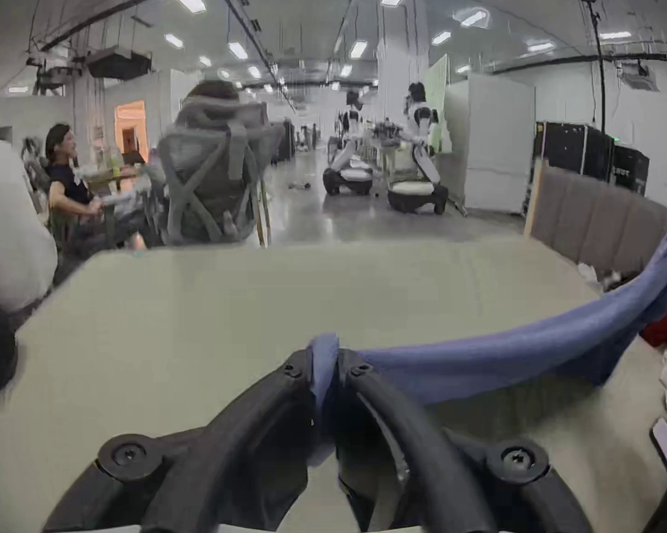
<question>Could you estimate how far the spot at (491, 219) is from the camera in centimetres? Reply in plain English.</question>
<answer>It's 283 centimeters away.</answer>
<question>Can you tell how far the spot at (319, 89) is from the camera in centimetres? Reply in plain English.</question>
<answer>The spot at (319, 89) sits about 582 centimeters away.</answer>
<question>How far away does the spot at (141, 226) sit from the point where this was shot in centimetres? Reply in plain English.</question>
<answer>That's 103 centimeters.</answer>
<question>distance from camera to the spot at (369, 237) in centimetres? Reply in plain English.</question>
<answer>232 centimeters, roughly.</answer>
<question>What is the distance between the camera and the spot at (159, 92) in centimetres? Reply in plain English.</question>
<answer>Roughly 418 centimeters.</answer>
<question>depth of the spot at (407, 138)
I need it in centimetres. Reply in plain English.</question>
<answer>Looks like 250 centimeters.</answer>
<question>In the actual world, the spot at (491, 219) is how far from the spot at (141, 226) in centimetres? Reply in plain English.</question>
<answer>About 341 centimeters.</answer>
